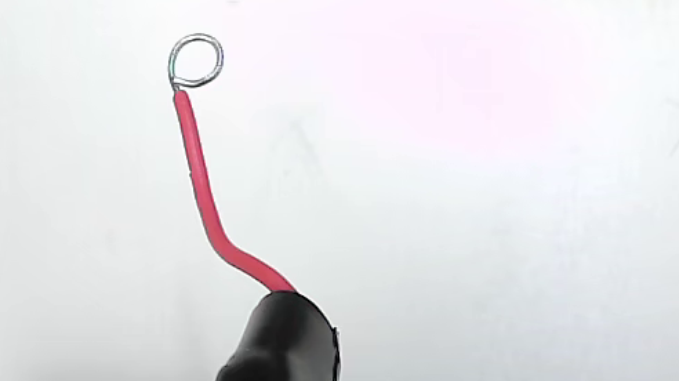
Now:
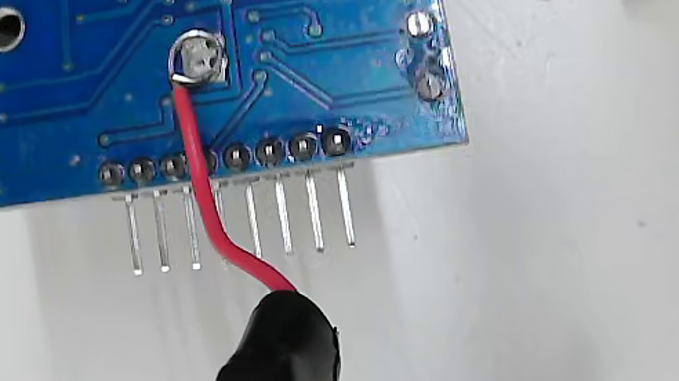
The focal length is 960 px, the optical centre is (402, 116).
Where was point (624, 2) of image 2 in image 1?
out of view
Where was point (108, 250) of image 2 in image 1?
out of view
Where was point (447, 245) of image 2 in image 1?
out of view
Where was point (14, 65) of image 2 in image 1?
out of view
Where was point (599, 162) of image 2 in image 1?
out of view
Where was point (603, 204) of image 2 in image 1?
out of view
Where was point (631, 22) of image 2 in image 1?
out of view
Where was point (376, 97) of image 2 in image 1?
out of view
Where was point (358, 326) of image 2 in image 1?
out of view
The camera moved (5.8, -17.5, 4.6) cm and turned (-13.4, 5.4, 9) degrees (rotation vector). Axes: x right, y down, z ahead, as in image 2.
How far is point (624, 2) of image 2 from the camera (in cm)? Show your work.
Match in image 1: out of view, so can't triangulate
Depth by eye: about 23.7 cm
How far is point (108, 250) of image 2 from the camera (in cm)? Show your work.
Match in image 1: out of view, so can't triangulate
Depth by eye: about 22.0 cm
